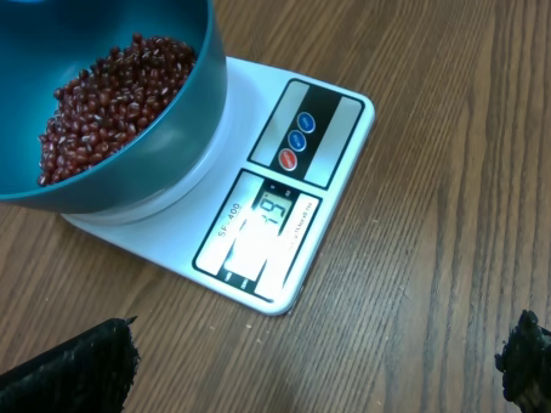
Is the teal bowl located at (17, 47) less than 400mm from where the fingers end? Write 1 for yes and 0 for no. 1
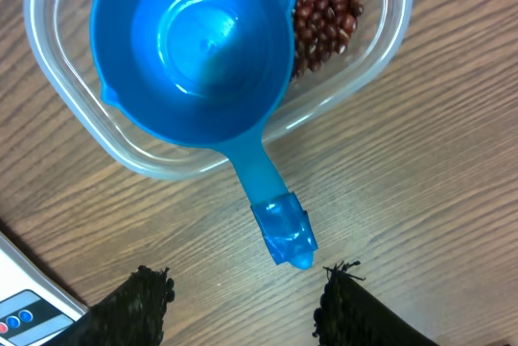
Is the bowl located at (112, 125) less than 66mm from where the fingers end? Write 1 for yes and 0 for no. 0
